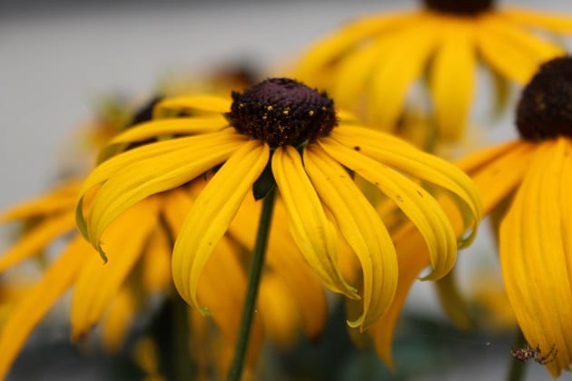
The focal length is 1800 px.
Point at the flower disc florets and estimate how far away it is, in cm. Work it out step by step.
Position in the image: (282, 112)
Endpoints: (231, 109), (335, 116)
Apparent size = √((335 - 231)² + (116 - 109)²) = 104 px
True size ≈ 1.7 cm
Distance = focal length · true size / apparent size = 1800 · 1.7 / 104 = 29.4 cm
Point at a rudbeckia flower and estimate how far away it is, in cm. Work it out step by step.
Position in the image: (300, 179)
Endpoints: (99, 165), (478, 217)
Apparent size = √((478 - 99)² + (217 - 165)²) = 383 px
True size ≈ 5.8 cm
Distance = focal length · true size / apparent size = 1800 · 5.8 / 383 = 27.3 cm
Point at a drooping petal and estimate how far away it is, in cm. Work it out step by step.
Position in the image: (357, 231)
Endpoints: (315, 144), (388, 306)
Apparent size = √((388 - 315)² + (306 - 144)²) = 178 px
True size ≈ 2.6 cm
Distance = focal length · true size / apparent size = 1800 · 2.6 / 178 = 26.3 cm
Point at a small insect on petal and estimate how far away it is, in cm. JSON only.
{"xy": [535, 355], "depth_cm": 26.9}
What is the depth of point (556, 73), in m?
0.324
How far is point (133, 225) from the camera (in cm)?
31.4
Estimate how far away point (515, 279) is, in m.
0.275
